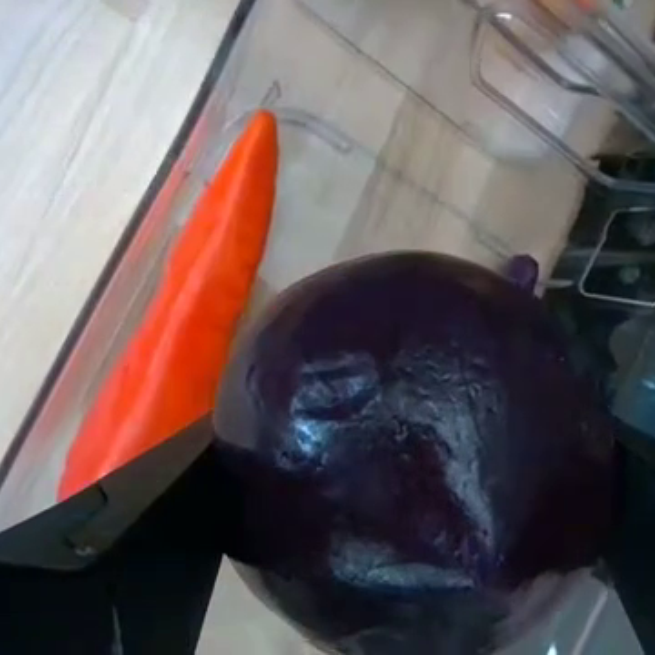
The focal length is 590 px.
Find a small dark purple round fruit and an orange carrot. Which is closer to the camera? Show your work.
Small dark purple round fruit: at (413, 421), depth ≈ 7.3 cm
Orange carrot: at (159, 390), depth ≈ 18.9 cm
Depths: 7.3 < 18.9
Answer: small dark purple round fruit
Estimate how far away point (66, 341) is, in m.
0.20
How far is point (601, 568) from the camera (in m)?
0.08
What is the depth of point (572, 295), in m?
0.25
